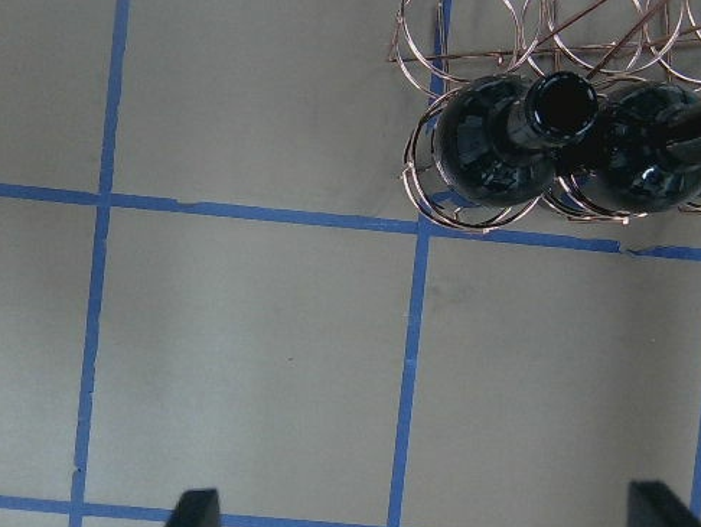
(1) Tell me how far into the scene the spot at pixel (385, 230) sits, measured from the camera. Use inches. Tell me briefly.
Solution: The spot at pixel (385, 230) lies at roughly 20.2 in from the camera.
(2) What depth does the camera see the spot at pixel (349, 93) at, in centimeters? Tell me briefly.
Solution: Relative to the camera, the spot at pixel (349, 93) sits at a depth of 50.8 cm.
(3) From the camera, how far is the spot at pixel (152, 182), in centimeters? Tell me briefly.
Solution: The camera sees the spot at pixel (152, 182) at a depth of 51.2 cm.
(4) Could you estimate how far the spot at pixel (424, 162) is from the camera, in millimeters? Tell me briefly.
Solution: The range from the camera to the spot at pixel (424, 162) is 508 mm.
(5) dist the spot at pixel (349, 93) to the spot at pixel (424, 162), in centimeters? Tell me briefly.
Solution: Between the spot at pixel (349, 93) and the spot at pixel (424, 162), the distance is 7.8 cm.
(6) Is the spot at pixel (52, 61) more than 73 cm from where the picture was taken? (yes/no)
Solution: No.
